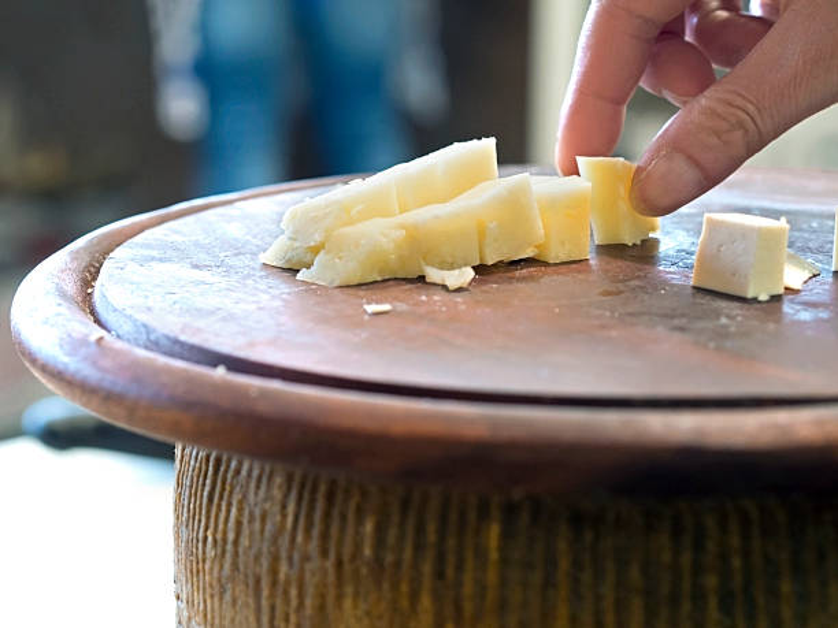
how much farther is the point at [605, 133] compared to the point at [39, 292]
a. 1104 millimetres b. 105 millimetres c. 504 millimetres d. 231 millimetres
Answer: b
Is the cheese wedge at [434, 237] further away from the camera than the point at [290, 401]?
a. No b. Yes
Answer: b
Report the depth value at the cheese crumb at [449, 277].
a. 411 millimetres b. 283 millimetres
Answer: a
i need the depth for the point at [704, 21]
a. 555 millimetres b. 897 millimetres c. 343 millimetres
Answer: a
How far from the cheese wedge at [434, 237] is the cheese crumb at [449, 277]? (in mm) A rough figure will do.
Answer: 14 millimetres
